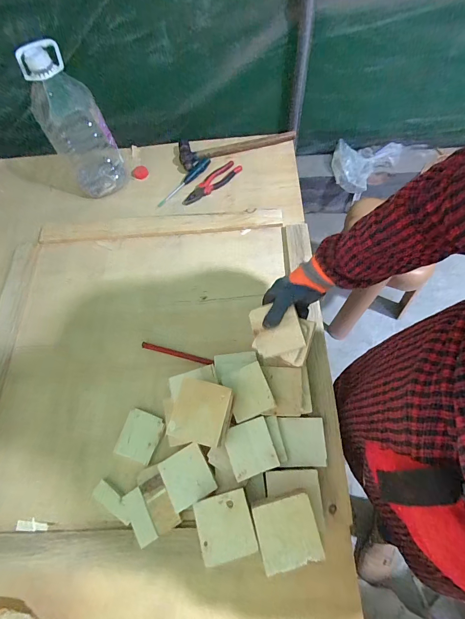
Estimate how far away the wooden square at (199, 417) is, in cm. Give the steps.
Edge pixels: (199, 379), (199, 445)
True size ≈ 10.4 cm
Size in pixels = 445 - 379 = 66 px
Focal length ≈ 320 px
Distance from the camera = focal length × true size / size in pixels = 320 × 10.4 / 66 = 50.4 cm
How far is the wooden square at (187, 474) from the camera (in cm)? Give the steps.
Edge pixels: (174, 453), (198, 501)
True size ≈ 9.5 cm
Size in pixels = √((198 - 174)² + (501 - 453)²) = 54 px
Distance from the camera = focal length × true size / size in pixels = 320 × 9.5 / 54 = 56.3 cm
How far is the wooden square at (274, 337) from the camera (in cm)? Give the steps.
Edge pixels: (252, 343), (305, 342)
True size ≈ 9.7 cm
Size in pixels = √((305 - 252)² + (343 - 342)²) = 53 px
Distance from the camera = focal length × true size / size in pixels = 320 × 9.7 / 53 = 58.6 cm
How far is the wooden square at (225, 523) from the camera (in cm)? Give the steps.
Edge pixels: (215, 495), (234, 561)
True size ≈ 10.7 cm
Size in pixels = √((234 - 215)² + (561 - 495)²) = 69 px
Distance from the camera = focal length × true size / size in pixels = 320 × 10.7 / 69 = 49.6 cm
